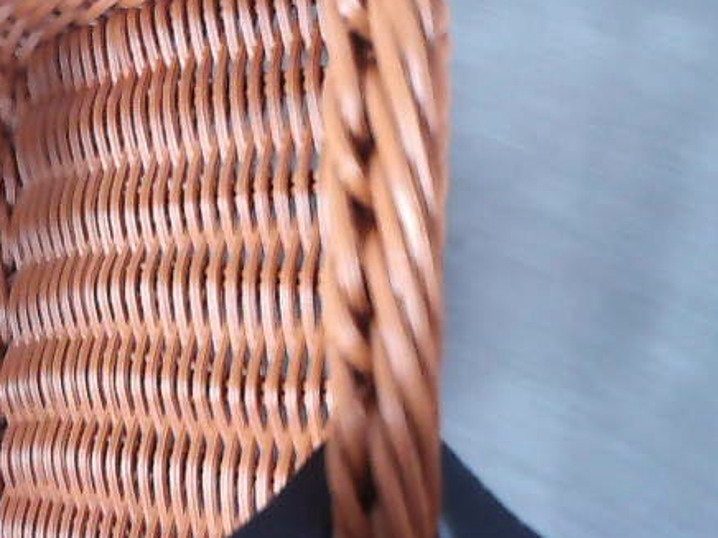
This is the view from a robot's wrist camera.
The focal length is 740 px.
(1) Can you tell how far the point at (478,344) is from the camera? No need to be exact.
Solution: ~8 in.
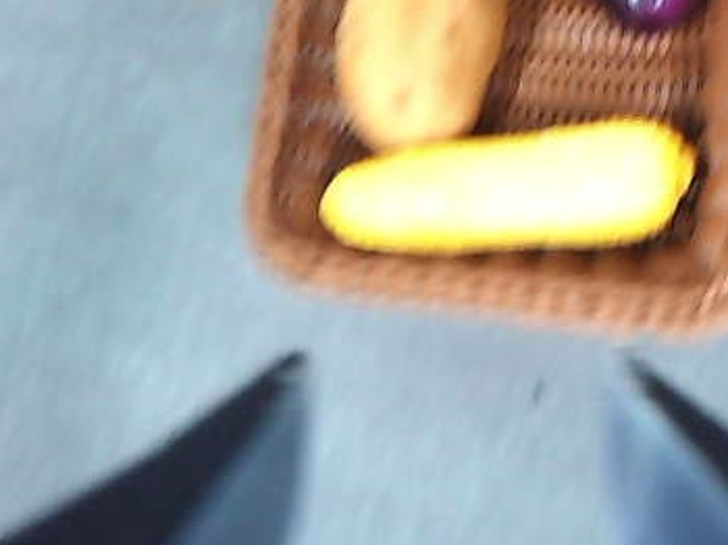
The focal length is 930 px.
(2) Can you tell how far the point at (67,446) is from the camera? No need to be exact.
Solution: ~18 in.
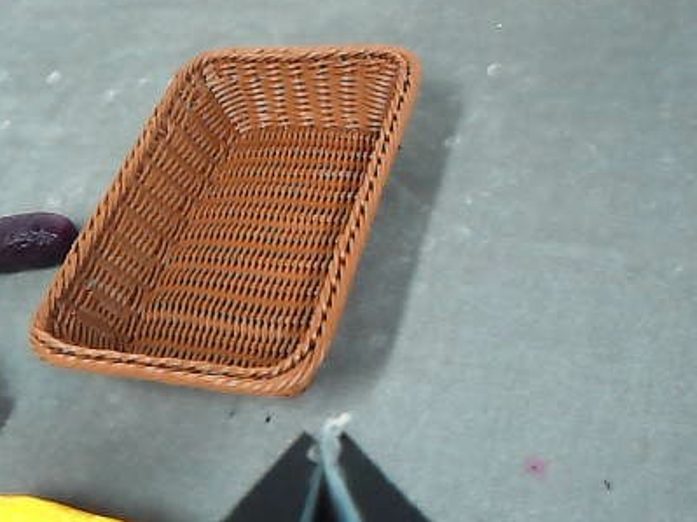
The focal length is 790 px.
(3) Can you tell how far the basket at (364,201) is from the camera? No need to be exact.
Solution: ~19 in.
